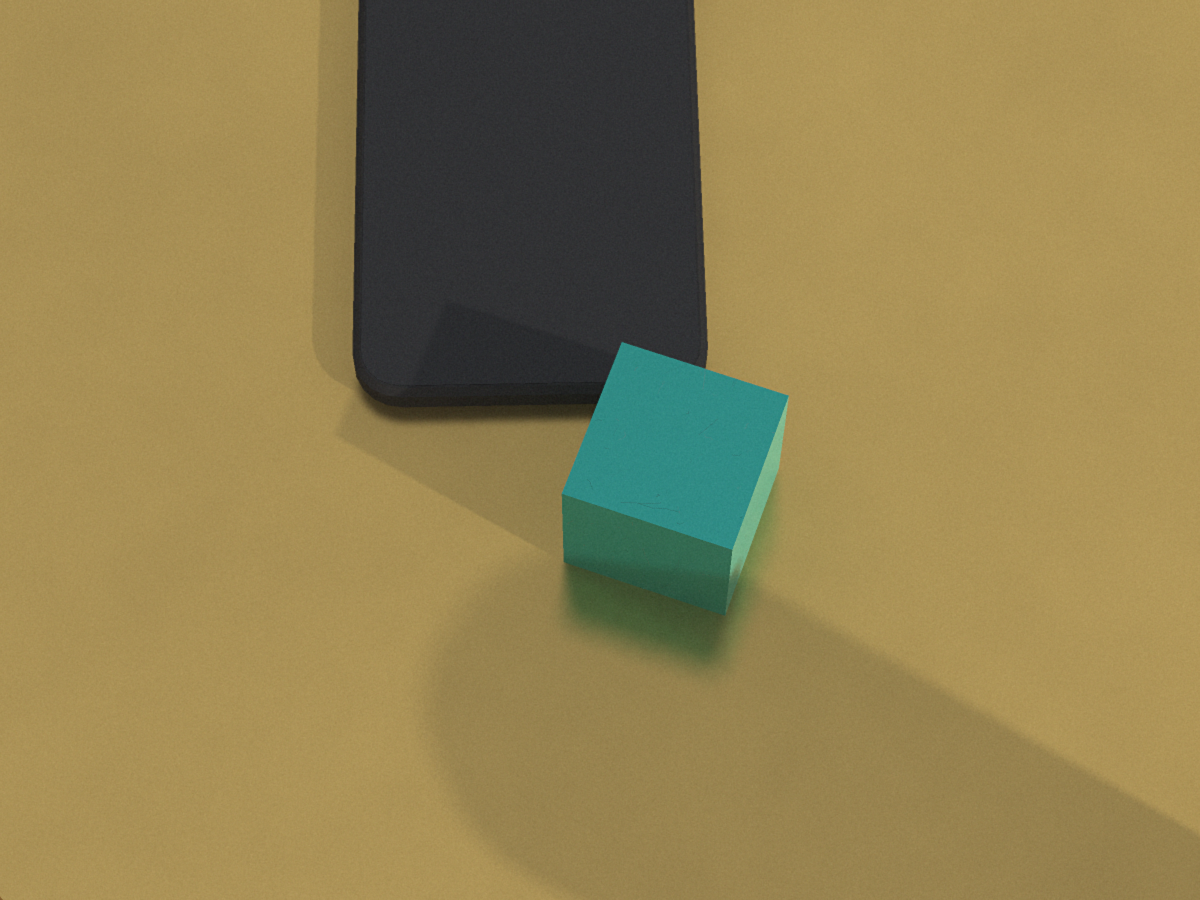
Euclidean the block at (672, 478)–the spot at pixel (809, 752) = 6.5 cm.
range to the spot at pixel (123, 741) = 58.7 cm.
depth at the block at (672, 478) = 57.2 cm.
the spot at pixel (809, 752) depth from viewpoint = 58.6 cm.
line length the spot at pixel (987, 197) to the spot at pixel (912, 466) = 6.9 cm.
